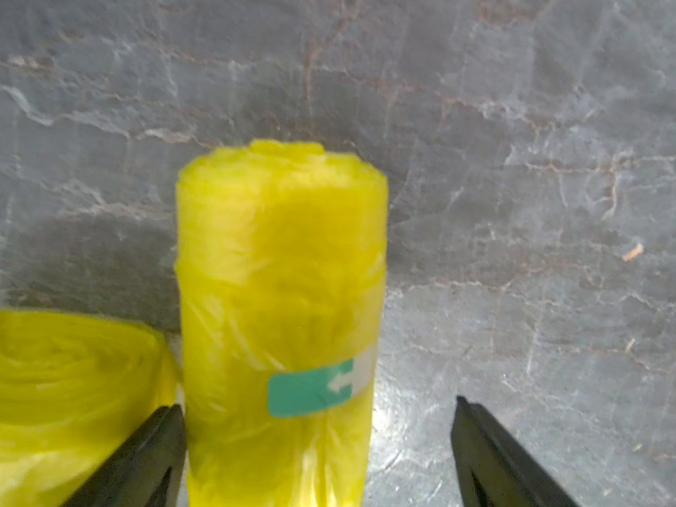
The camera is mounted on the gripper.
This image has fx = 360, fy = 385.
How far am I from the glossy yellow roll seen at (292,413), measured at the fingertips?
1.9 cm
